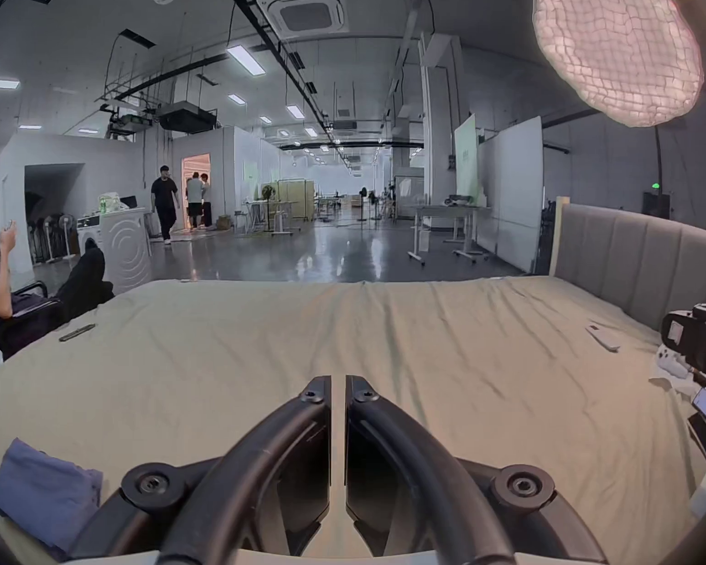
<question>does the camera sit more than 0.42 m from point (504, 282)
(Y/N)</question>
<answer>Y</answer>
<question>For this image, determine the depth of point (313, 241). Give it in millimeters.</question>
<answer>It's 4677 mm away.</answer>
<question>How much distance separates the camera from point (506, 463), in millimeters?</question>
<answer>270 mm or so.</answer>
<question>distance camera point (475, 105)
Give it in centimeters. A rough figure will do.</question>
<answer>540 cm from the camera.</answer>
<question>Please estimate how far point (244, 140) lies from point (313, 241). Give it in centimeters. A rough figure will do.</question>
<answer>~412 cm</answer>
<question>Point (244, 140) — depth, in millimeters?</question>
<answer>Maybe 6028 mm.</answer>
